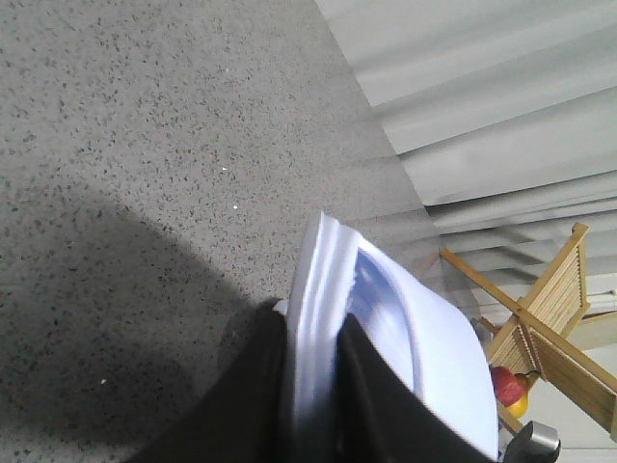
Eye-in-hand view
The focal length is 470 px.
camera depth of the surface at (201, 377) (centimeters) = 27.0
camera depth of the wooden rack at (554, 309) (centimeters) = 104.8
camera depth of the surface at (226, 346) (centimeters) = 29.6
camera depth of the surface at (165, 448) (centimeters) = 6.3
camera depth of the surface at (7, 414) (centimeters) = 17.5
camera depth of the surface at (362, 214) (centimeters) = 58.7
